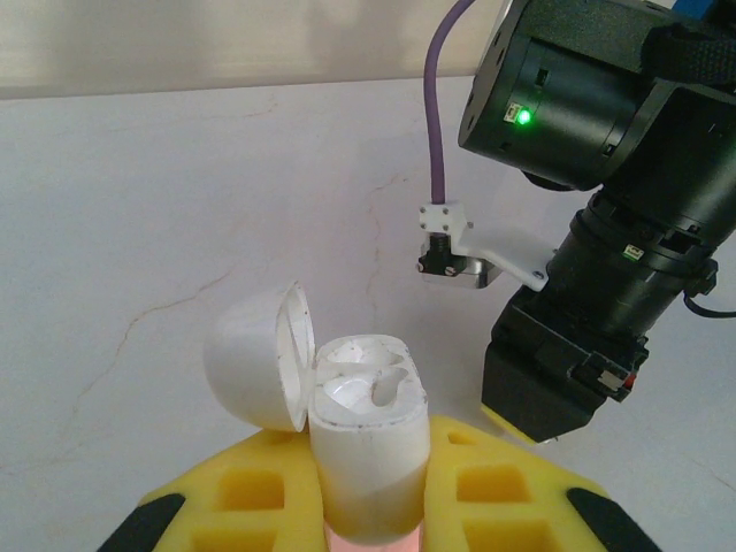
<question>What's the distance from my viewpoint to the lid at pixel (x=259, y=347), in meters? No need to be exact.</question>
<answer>0.07 m</answer>
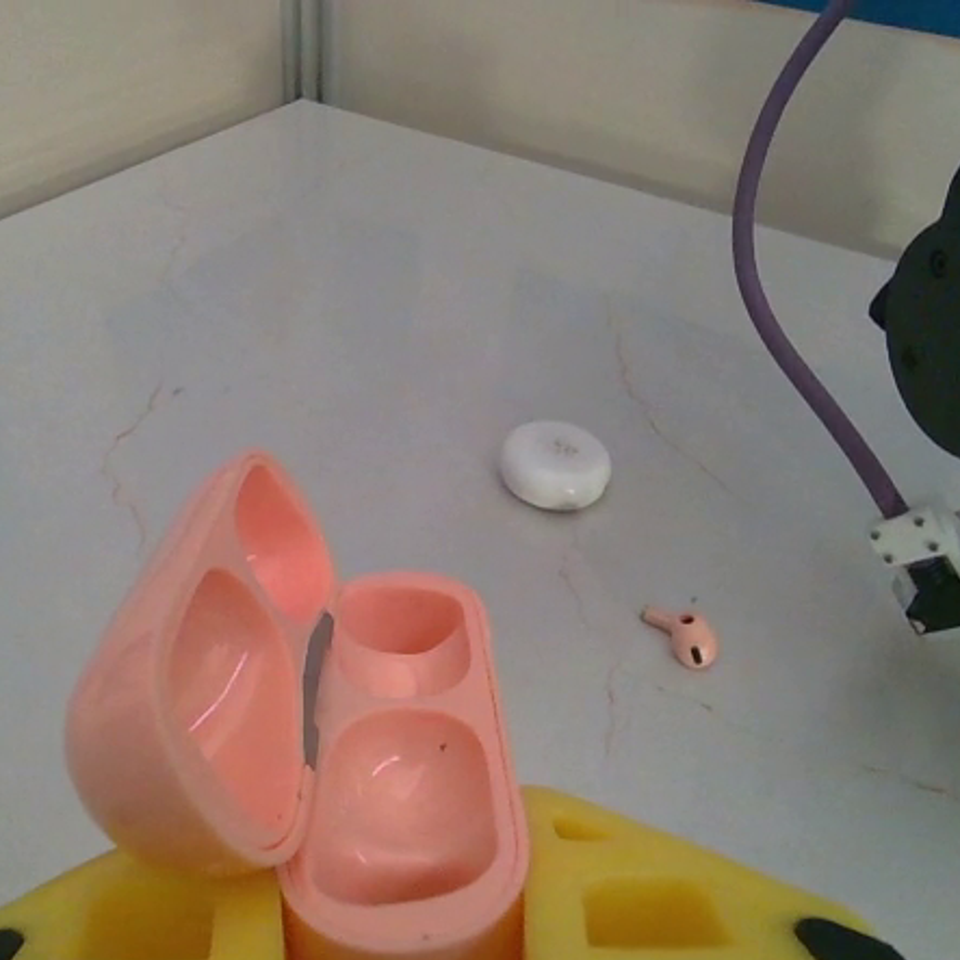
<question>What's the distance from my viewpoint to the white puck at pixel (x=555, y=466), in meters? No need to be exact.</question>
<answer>0.37 m</answer>
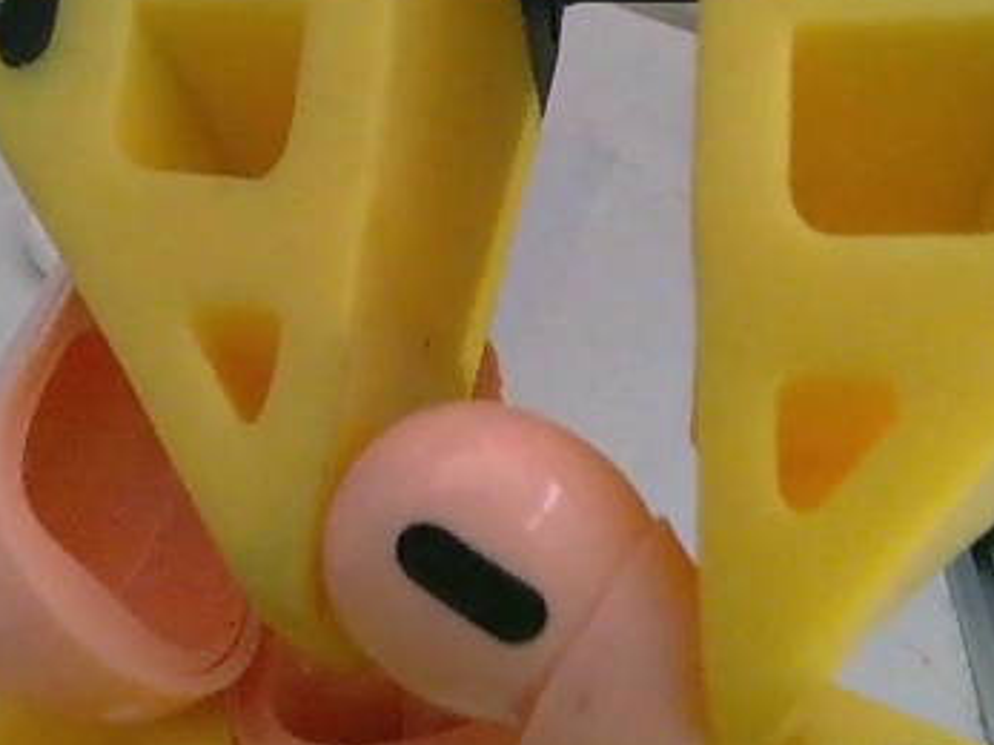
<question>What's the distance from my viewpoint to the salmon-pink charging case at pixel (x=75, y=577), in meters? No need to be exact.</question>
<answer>0.06 m</answer>
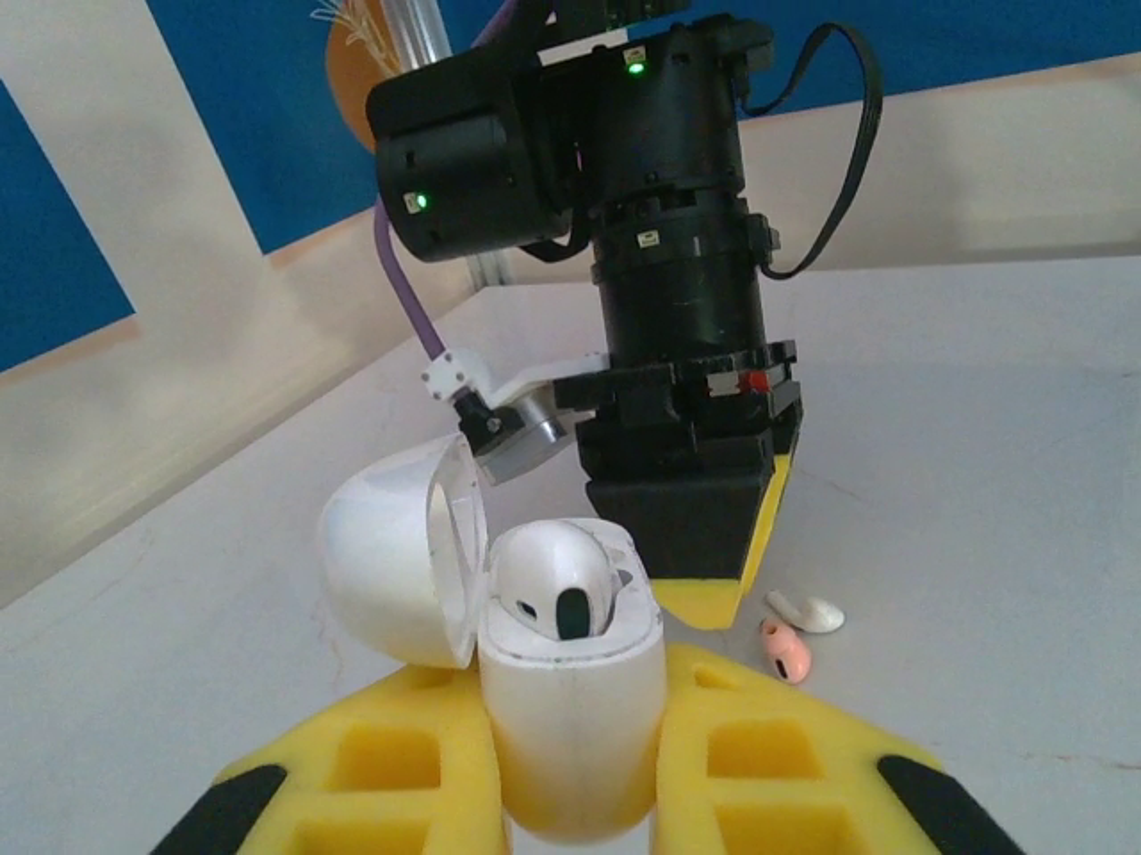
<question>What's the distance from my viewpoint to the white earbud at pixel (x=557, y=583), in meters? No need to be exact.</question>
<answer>0.07 m</answer>
